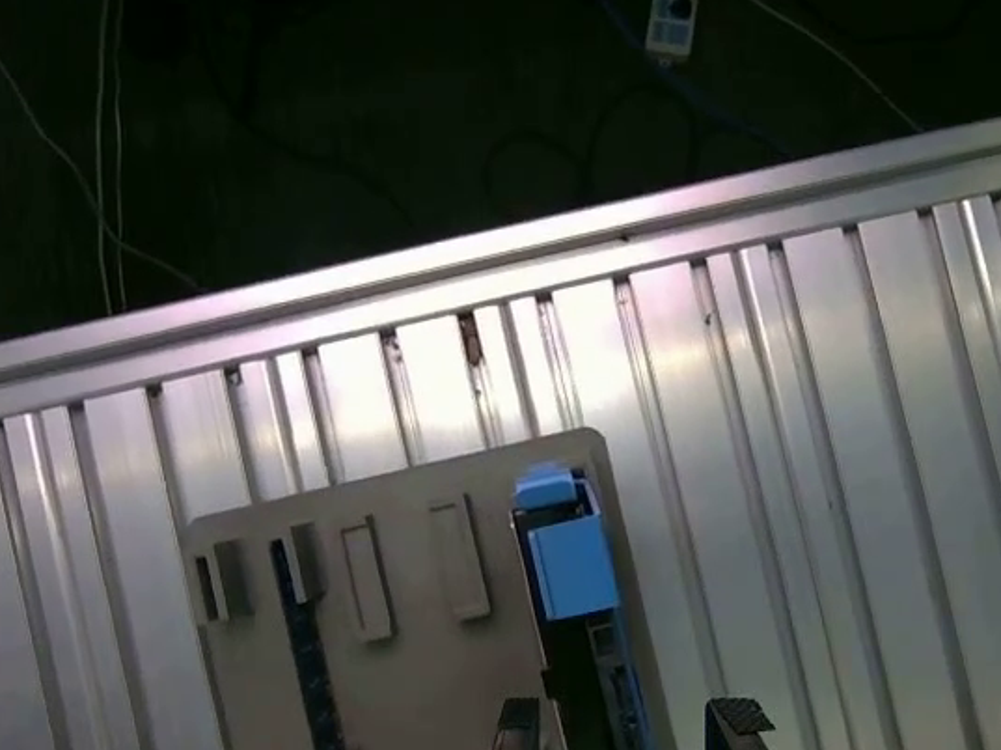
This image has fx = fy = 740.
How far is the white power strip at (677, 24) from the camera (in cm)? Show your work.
Physical size ≈ 7.3 cm
Edges: (650, 21), (694, 27)
Size in pixels = √((694 − 650)² + (27 − 21)²) = 44 px
Depth = focal length × physical size / size in pixels = 740 × 7.3 / 44 = 122.8 cm
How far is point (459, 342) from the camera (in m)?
0.370
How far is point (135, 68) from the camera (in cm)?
120.6
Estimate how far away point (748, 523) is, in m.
0.368
